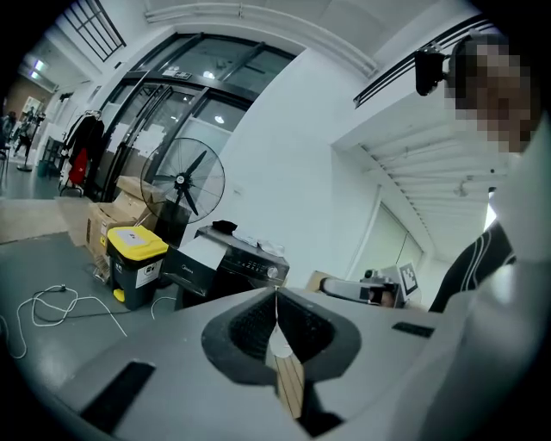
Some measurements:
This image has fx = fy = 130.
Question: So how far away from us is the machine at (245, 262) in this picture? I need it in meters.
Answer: approx. 0.70 m

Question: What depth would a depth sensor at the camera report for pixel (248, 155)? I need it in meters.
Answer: approx. 1.41 m

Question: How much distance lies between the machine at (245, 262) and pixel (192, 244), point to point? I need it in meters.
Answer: approx. 0.30 m

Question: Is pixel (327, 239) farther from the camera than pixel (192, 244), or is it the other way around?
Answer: pixel (327, 239)

